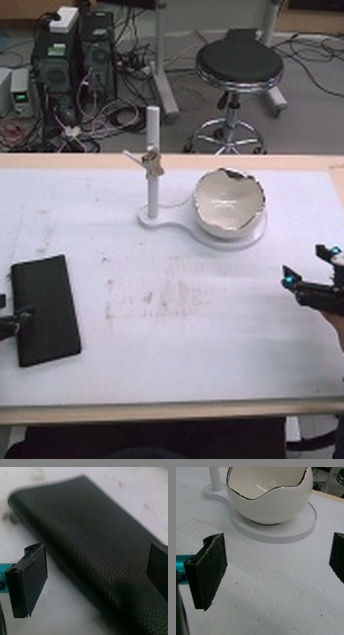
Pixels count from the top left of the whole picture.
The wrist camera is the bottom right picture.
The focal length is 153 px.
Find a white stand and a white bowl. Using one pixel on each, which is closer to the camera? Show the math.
White stand: at (275, 530), depth ≈ 25.1 cm
White bowl: at (268, 493), depth ≈ 18.9 cm
Compare the depths: 18.9 < 25.1
Closer: white bowl
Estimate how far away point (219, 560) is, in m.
0.099
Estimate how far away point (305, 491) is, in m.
0.208
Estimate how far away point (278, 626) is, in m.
0.159
